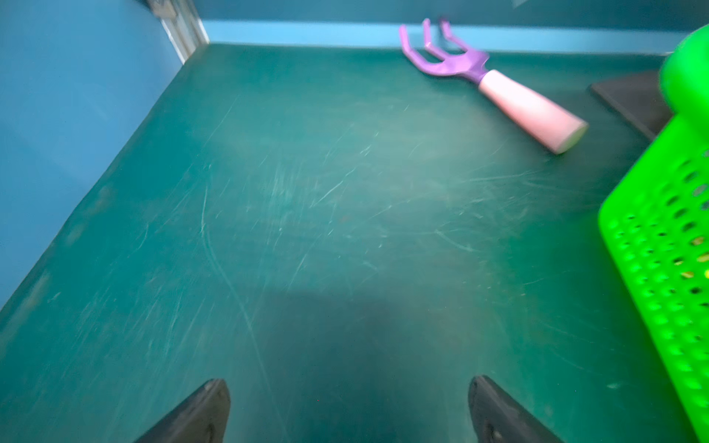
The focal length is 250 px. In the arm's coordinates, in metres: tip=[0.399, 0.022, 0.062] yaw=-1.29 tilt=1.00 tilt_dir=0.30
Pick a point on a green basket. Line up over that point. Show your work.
Green basket: pixel (639, 229)
Where the gripper would land: (355, 371)
Error right in the image ≈ 0.170 m
Error up in the image ≈ 0.066 m
Image right, in the arm's axes = (cos(yaw), sin(yaw)) = (cos(-1.29), sin(-1.29)) = (0.277, -0.961)
Image up, in the arm's axes = (-sin(yaw), cos(yaw)) = (0.961, 0.277)
Move = error right × image right + error up × image up = 0.170 × (0.277, -0.961) + 0.066 × (0.961, 0.277) = (0.111, -0.145) m
New position = tip + move = (0.399, 0.022) + (0.111, -0.145) = (0.510, -0.123) m
Distance to move = √(0.111² + (-0.145)²) = 0.183 m
Lined up to begin with (within 0.02 m)? 0.183 ≥ 0.02, so no
